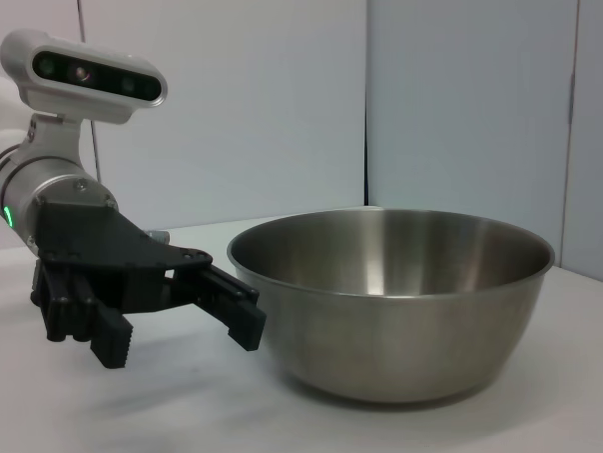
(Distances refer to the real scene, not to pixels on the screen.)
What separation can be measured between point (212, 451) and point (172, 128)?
22.79 inches

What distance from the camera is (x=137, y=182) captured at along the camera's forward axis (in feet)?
2.76

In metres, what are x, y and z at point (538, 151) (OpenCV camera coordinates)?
(0.256, -0.081, 0.652)

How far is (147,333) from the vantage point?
50.8 cm

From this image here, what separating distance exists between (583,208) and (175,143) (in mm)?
528

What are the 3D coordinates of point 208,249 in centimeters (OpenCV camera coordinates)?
(-11.7, 2.9, 75.9)

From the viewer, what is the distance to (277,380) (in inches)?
16.61

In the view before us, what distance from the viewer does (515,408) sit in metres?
0.38

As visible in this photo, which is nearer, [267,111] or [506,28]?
[506,28]

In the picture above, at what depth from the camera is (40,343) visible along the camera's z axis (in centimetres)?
49.2

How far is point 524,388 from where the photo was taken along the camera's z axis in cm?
40.3

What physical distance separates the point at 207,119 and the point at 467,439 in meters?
0.62

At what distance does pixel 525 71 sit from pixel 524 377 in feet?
1.22

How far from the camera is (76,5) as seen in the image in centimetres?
76.3

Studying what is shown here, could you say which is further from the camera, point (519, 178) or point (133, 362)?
point (519, 178)

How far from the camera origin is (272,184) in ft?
3.02

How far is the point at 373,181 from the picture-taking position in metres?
0.98

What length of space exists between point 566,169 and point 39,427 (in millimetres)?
529

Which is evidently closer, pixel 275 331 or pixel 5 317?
pixel 275 331

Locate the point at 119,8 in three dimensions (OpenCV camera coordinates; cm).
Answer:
(-23.1, -27.7, 78.2)

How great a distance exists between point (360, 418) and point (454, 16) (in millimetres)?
552

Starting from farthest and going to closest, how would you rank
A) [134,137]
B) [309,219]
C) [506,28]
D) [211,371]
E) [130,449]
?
1. [134,137]
2. [506,28]
3. [309,219]
4. [211,371]
5. [130,449]

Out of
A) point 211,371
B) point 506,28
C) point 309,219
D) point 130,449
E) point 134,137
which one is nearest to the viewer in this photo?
point 130,449
